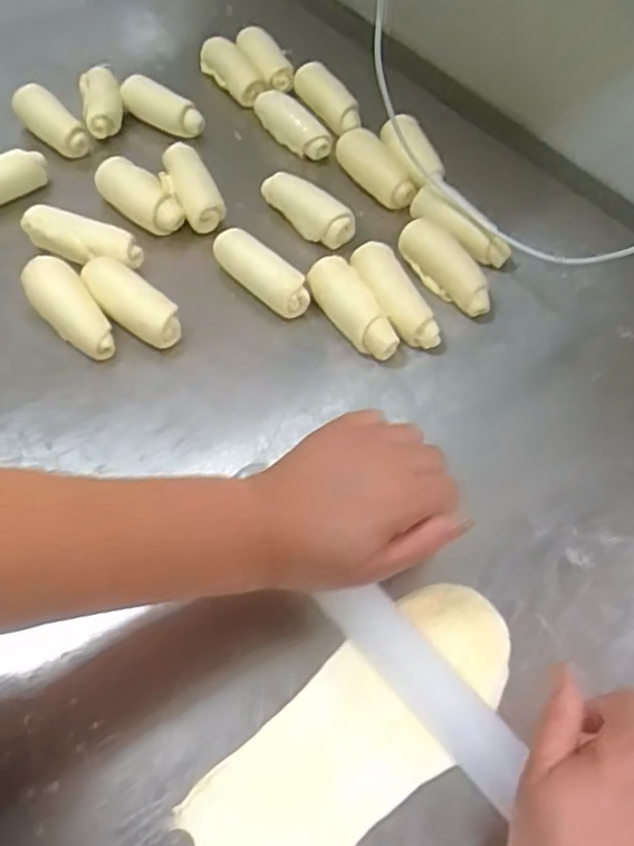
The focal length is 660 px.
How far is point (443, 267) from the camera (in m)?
0.528
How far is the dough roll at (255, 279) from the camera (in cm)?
52.5
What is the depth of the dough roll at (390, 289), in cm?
52.4
